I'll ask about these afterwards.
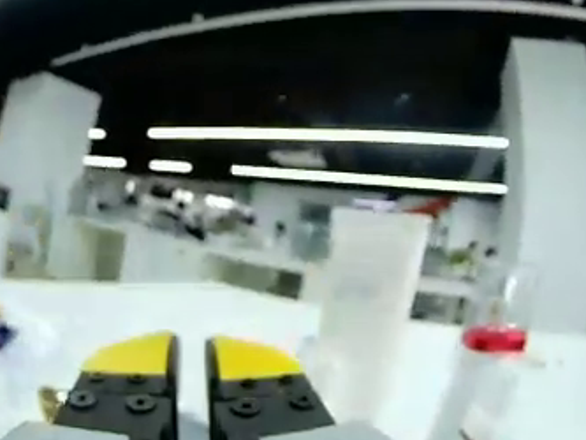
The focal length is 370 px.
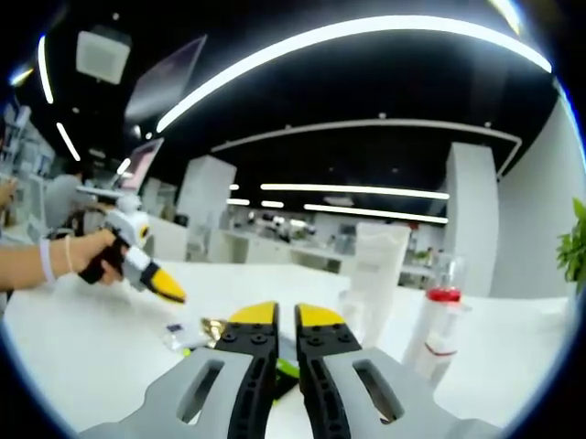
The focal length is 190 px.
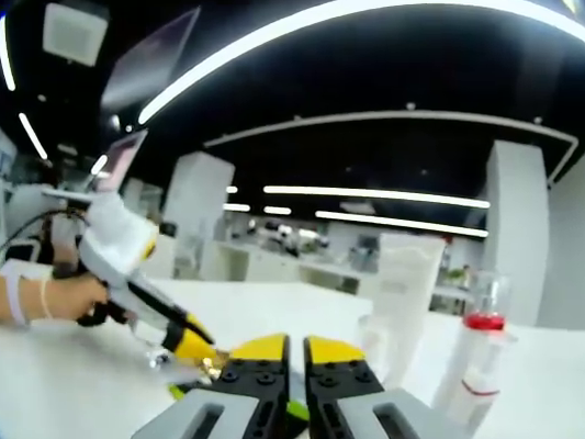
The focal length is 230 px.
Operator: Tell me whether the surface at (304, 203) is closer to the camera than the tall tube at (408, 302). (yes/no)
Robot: No
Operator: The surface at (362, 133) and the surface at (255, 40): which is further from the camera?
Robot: The surface at (362, 133)
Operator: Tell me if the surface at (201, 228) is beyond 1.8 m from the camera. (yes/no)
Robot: Yes
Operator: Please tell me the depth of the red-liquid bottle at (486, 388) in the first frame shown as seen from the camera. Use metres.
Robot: Around 0.15 m
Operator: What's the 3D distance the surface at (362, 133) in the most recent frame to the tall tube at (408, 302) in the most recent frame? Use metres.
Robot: Around 3.39 m
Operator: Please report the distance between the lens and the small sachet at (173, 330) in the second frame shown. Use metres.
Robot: Around 0.20 m
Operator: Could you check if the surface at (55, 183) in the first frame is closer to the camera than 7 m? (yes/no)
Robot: Yes
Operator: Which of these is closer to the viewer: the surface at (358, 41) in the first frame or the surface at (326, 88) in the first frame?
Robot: The surface at (358, 41) in the first frame
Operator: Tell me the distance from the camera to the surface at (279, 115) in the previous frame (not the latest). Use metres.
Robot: Around 2.87 m
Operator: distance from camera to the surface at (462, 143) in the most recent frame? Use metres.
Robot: Around 2.45 m
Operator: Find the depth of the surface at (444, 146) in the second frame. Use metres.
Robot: Around 2.24 m
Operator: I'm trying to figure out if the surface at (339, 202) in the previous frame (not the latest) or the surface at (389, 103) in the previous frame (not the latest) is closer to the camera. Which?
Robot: The surface at (389, 103) in the previous frame (not the latest)
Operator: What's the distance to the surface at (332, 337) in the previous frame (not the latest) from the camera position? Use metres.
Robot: Around 0.07 m
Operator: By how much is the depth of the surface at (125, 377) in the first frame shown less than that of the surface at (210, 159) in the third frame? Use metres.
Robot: 4.50 m
